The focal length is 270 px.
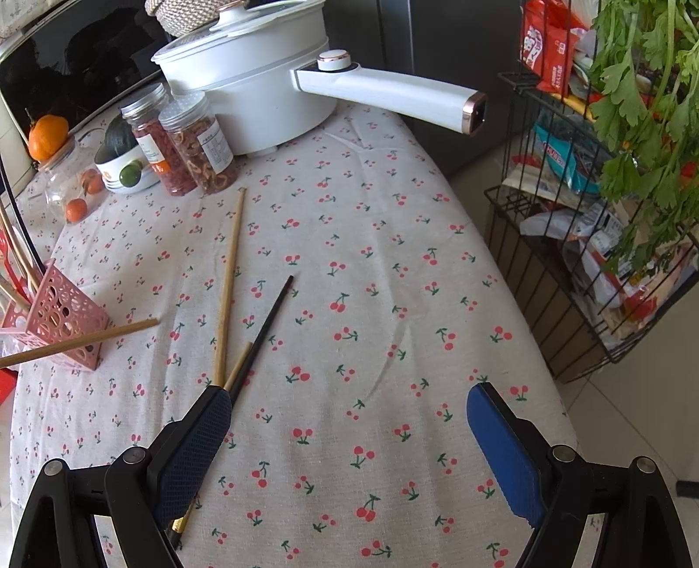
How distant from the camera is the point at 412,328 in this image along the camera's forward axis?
0.773ft

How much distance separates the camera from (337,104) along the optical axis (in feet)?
1.43

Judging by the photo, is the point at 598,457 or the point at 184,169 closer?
the point at 184,169

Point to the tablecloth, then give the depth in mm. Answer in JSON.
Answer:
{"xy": [371, 306], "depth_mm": 252}

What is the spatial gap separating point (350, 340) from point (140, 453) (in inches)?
7.14

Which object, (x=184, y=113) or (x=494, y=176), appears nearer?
(x=184, y=113)

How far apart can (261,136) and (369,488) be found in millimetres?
386

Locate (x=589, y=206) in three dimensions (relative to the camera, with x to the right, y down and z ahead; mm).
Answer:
(255, -94, 269)

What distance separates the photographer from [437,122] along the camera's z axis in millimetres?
252

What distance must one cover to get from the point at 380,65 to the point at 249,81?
0.32 metres

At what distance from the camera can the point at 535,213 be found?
0.37 meters

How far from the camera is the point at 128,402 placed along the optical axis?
0.750 feet

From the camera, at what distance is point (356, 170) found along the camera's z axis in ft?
1.14

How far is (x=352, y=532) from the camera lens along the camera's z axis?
0.16 meters

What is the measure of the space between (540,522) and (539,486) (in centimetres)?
1.1

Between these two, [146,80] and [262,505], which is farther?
[146,80]

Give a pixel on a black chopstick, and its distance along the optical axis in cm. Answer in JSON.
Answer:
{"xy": [262, 332], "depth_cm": 25.0}

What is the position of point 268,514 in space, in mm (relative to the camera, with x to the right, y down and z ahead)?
(-55, 146, 173)

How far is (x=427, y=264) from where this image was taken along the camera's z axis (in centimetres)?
26.5
